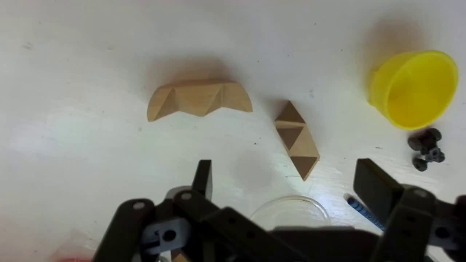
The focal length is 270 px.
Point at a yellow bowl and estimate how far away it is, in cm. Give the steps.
Location: (418, 89)
Edges: (409, 52), (416, 129)
Span in pixels = √((416 - 409)² + (129 - 52)²) = 77 px
Physical span ≈ 5.7 cm
Depth = focal length · physical span / span in pixels = 270 · 5.7 / 77 = 20.0 cm
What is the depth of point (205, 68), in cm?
19.5
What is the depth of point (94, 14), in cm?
17.2
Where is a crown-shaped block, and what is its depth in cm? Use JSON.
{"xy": [198, 97], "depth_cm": 18.0}
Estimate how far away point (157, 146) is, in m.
0.21
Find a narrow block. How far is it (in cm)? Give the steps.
Location: (297, 139)
Edges: (282, 108), (311, 170)
Span in pixels = √((311 - 282)² + (170 - 108)²) = 68 px
Physical span ≈ 5.5 cm
Depth = focal length · physical span / span in pixels = 270 · 5.5 / 68 = 21.8 cm
